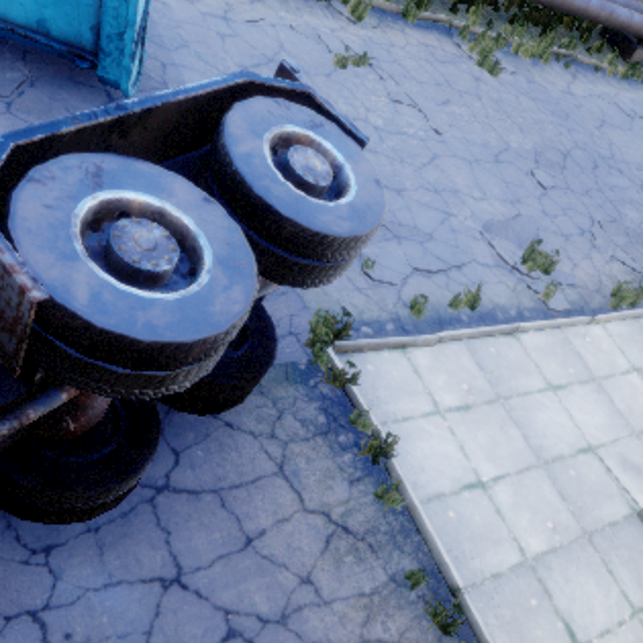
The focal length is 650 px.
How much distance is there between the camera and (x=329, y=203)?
4812mm

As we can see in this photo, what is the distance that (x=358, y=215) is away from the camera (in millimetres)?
4890

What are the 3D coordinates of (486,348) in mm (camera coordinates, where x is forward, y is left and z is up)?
(8639, -2273, -382)

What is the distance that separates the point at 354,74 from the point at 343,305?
20.0 ft

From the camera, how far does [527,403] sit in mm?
8147

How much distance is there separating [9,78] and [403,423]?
619 cm

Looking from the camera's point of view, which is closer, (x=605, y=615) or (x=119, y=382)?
(x=119, y=382)

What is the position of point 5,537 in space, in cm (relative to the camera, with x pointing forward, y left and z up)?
(522, 232, -167)

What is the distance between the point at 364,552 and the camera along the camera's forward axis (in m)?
5.96

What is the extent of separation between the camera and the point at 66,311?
11.2 ft

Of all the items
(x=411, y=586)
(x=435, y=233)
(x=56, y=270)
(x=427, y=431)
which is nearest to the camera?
(x=56, y=270)

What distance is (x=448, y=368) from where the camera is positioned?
8103mm

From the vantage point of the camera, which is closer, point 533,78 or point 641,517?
point 641,517

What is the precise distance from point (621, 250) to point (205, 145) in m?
9.24

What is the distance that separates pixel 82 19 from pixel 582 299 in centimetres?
767

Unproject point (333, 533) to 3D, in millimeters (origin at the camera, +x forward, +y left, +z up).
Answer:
(6006, -135, -2018)

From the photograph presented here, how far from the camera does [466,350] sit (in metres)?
8.46

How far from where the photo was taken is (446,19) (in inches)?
639

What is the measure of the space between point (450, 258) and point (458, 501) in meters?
4.14

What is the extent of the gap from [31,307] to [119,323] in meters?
0.37

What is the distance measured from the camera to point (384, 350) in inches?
313

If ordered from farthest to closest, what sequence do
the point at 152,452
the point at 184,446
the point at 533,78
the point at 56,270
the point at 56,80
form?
the point at 533,78 > the point at 56,80 > the point at 184,446 > the point at 152,452 > the point at 56,270
